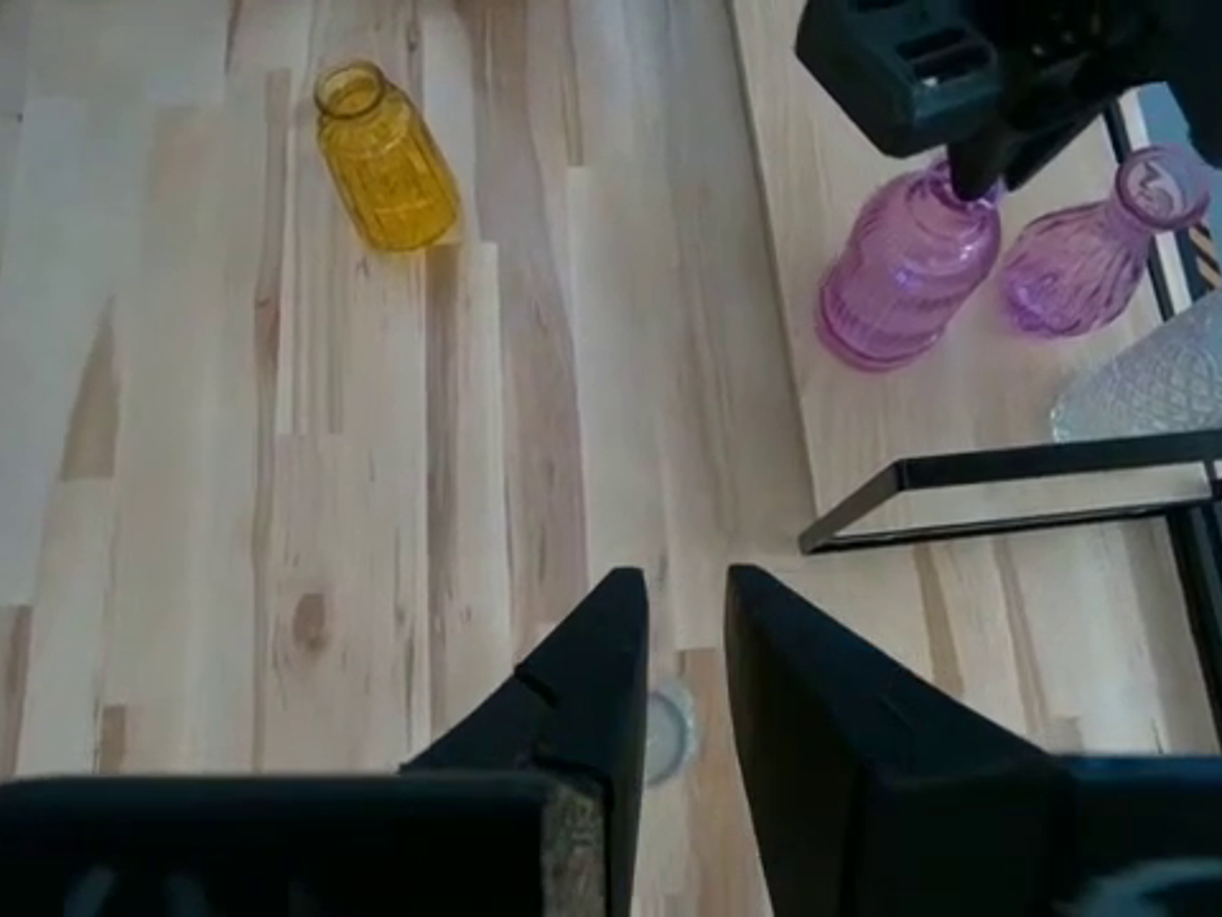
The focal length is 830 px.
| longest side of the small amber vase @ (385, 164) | 11.0 centimetres |
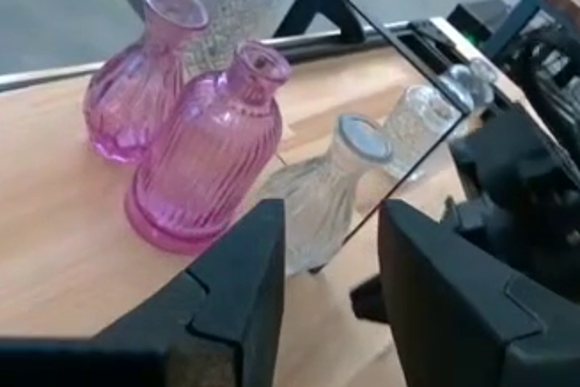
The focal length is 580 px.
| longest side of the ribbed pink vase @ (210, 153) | 13.0 centimetres |
